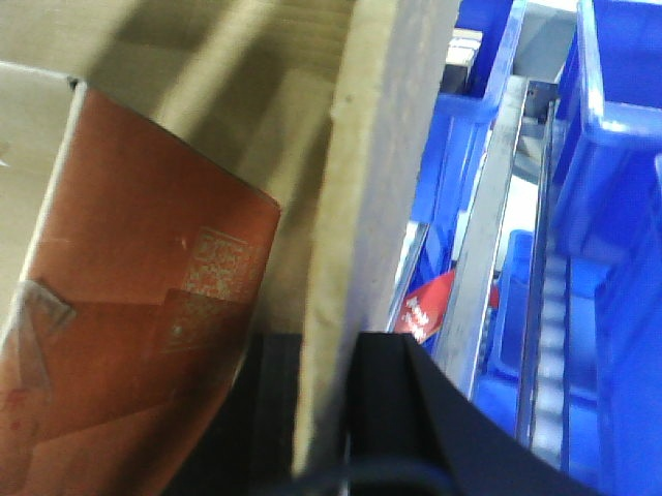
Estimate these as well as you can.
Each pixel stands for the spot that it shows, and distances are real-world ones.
Prompt: Estimate the distance that separates the point at 265,43 and the point at 453,411.
Response: roughly 10in

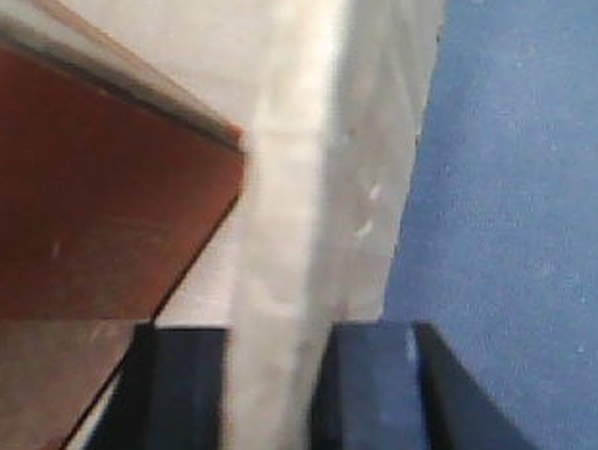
Prompt: Estimate the distance that separates the point at 10,2 and the point at 322,145.
Response: roughly 4in

